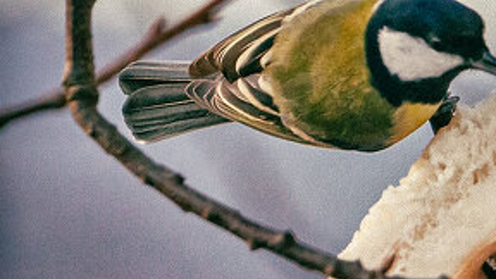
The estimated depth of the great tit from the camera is 53.4 cm.
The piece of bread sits 48.3 cm from the camera.
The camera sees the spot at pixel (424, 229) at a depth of 48.5 cm.
